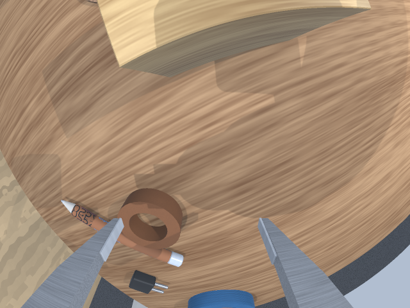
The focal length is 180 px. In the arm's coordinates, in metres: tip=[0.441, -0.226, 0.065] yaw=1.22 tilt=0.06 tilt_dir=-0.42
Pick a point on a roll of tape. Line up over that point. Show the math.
Roll of tape: at (154, 206)
Going straight down, the gripper lands at: (192, 187)
Gap right in the picture ≈ -0.027 m
Gap up in the picture ≈ -0.006 m
Picture right, in the arm's axes = (cos(yaw), sin(yaw)) = (cos(1.22), sin(1.22)) = (0.344, 0.939)
Picture up, in the arm's axes = (-sin(yaw), cos(yaw)) = (-0.939, 0.344)
Move = gap right · picture right + gap up · picture up = -0.027 · (0.344, 0.939) + (-0.006) · (-0.939, 0.344) = (-0.004, -0.027) m
New position = tip + move = (0.441, -0.226) + (-0.004, -0.027) = (0.437, -0.253) m
Length of the move = √((-0.004)² + (-0.027)²) = 0.027 m
Already lined up (within 0.02 m)? 0.027 ≥ 0.02, so no
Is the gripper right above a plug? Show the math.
Plug: at (145, 283)
Going straight down, the gripper lands at: (192, 187)
Gap right in the picture ≈ -0.064 m
Gap up in the picture ≈ -0.133 m
Picture right, in the arm's axes = (cos(yaw), sin(yaw)) = (cos(1.22), sin(1.22)) = (0.344, 0.939)
Picture up, in the arm's axes = (-sin(yaw), cos(yaw)) = (-0.939, 0.344)
Move = gap right · picture right + gap up · picture up = -0.064 · (0.344, 0.939) + (-0.133) · (-0.939, 0.344) = (0.103, -0.106) m
New position = tip + move = (0.441, -0.226) + (0.103, -0.106) = (0.544, -0.332) m
Length of the move = √(0.103² + (-0.106)²) = 0.148 m
Lined up (within 0.02 m)? 0.148 ≥ 0.02, so no
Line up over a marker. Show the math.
Marker: at (101, 222)
Going straight down, the gripper lands at: (192, 187)
Gap right in the picture ≈ -0.088 m
Gap up in the picture ≈ -0.038 m
Picture right, in the arm's axes = (cos(yaw), sin(yaw)) = (cos(1.22), sin(1.22)) = (0.344, 0.939)
Picture up, in the arm's axes = (-sin(yaw), cos(yaw)) = (-0.939, 0.344)
Move = gap right · picture right + gap up · picture up = -0.088 · (0.344, 0.939) + (-0.038) · (-0.939, 0.344) = (0.005, -0.096) m
New position = tip + move = (0.441, -0.226) + (0.005, -0.096) = (0.446, -0.322) m
Length of the move = √(0.005² + (-0.096)²) = 0.096 m
Already lined up (within 0.02 m)? 0.096 ≥ 0.02, so no
